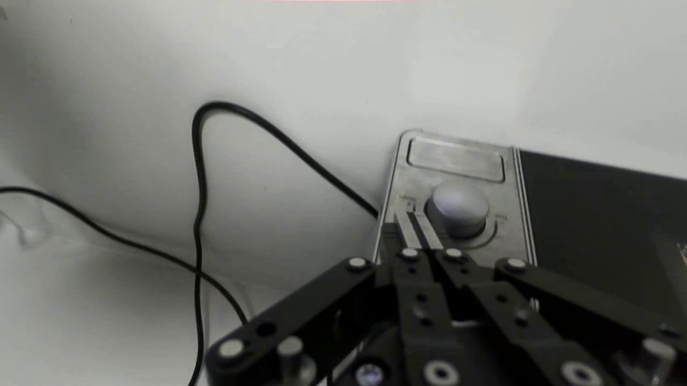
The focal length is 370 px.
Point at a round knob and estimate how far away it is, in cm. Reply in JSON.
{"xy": [458, 208], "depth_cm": 19.1}
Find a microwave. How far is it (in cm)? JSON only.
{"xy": [595, 225], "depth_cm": 20.4}
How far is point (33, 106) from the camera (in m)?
0.361
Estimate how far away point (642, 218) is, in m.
0.210
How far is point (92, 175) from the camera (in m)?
0.420
